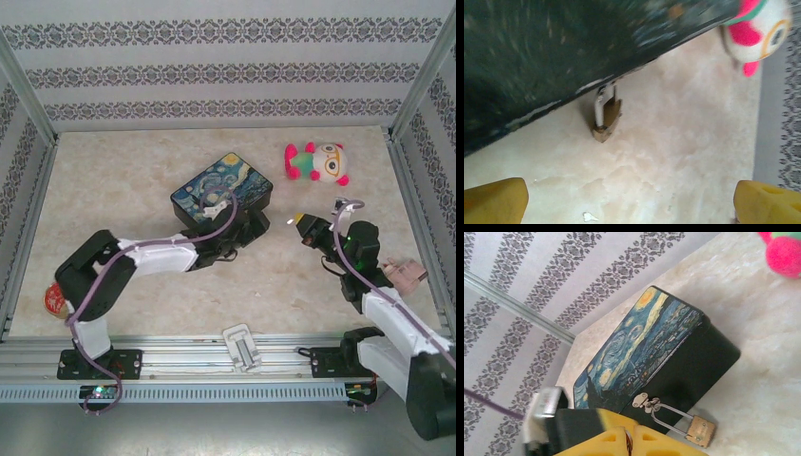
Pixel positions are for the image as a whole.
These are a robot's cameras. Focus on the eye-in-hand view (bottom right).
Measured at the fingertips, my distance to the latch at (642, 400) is 6.7 inches.
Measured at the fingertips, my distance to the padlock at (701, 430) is 7.2 inches.
